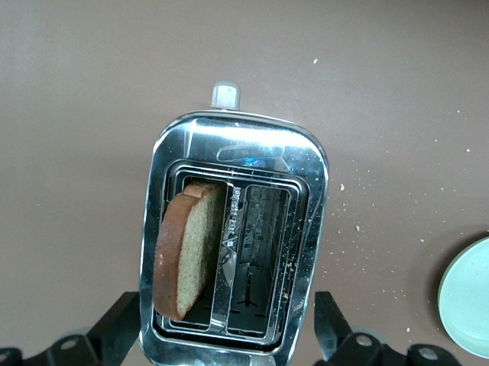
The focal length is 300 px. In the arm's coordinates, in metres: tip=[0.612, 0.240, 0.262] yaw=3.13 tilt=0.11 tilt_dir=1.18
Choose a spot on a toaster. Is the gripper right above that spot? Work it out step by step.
Toaster: pixel (233, 236)
Where the gripper would land: (238, 241)
Error right in the picture: about -0.004 m
Error up in the picture: about 0.004 m
Picture right, in the arm's axes = (cos(yaw), sin(yaw)) = (cos(3.13), sin(3.13)) = (-1.000, 0.012)
Picture up, in the arm's axes = (-sin(yaw), cos(yaw)) = (-0.012, -1.000)
Move = error right * picture right + error up * picture up = -0.004 * (-1.000, 0.012) + 0.004 * (-0.012, -1.000) = (0.004, -0.004) m
New position = tip + move = (0.612, 0.240) + (0.004, -0.004) = (0.616, 0.236) m
Distance to move = sqrt(0.004^2 + (-0.004)^2) = 0.006 m
Lined up (within 0.02 m)? 0.006 < 0.02, so yes
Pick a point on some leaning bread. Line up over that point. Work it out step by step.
Leaning bread: pixel (186, 247)
Where the gripper would land: (238, 241)
Error right in the picture: about -0.036 m
Error up in the picture: about 0.008 m, ignoring height (the point only appears below the landing spot because of the viewpoint)
Picture right, in the arm's axes = (cos(yaw), sin(yaw)) = (cos(3.13), sin(3.13)) = (-1.000, 0.012)
Picture up, in the arm's axes = (-sin(yaw), cos(yaw)) = (-0.012, -1.000)
Move = error right * picture right + error up * picture up = -0.036 * (-1.000, 0.012) + 0.008 * (-0.012, -1.000) = (0.036, -0.008) m
New position = tip + move = (0.612, 0.240) + (0.036, -0.008) = (0.648, 0.232) m
Distance to move = sqrt(0.036^2 + (-0.008)^2) = 0.037 m
Lined up already (within 0.02 m)? 0.037 >= 0.02, so no
